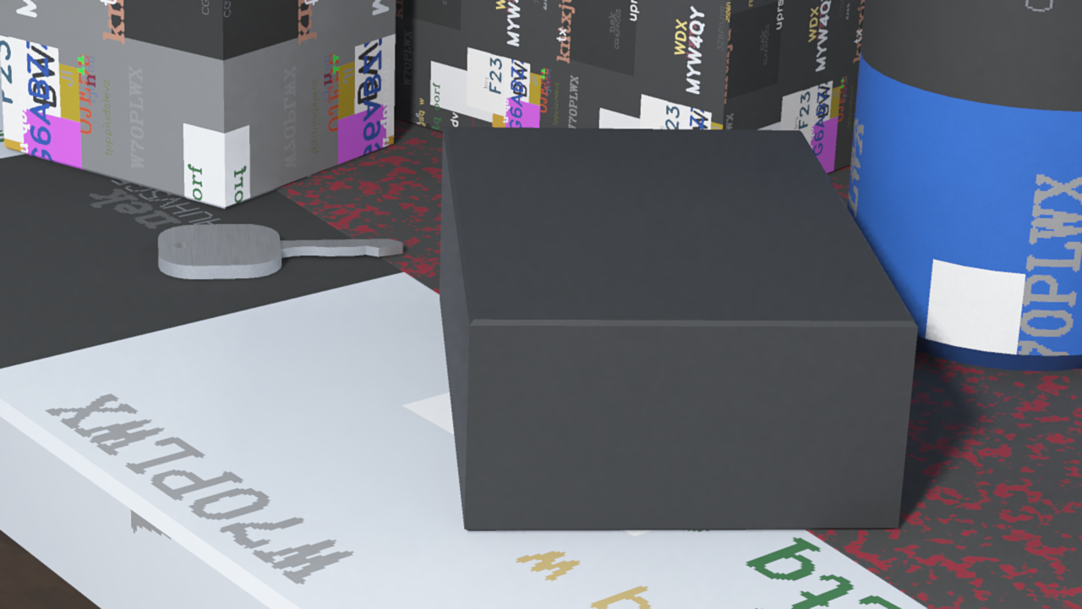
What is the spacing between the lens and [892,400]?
429 mm

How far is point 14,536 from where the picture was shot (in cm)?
48.4

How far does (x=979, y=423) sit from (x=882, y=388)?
0.210 ft

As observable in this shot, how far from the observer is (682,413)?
0.43 meters

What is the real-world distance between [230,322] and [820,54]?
0.18m

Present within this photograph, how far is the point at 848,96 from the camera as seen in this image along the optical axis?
0.63 m

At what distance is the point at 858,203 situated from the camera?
52.2cm

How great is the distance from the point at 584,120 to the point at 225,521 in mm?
213

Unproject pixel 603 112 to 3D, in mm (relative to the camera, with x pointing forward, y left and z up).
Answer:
(612, -16, 48)

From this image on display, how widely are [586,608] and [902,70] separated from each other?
14.9 centimetres

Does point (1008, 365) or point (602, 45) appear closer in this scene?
point (1008, 365)

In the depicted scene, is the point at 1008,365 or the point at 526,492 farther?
the point at 1008,365

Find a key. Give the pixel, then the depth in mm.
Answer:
[248,250], 554 mm

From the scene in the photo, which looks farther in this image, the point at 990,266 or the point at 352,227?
the point at 352,227

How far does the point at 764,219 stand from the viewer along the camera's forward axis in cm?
47.2

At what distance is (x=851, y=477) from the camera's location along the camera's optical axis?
434mm

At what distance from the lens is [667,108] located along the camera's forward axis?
0.60 meters

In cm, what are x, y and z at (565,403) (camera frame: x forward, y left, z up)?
(42.4, -0.4, -1.7)
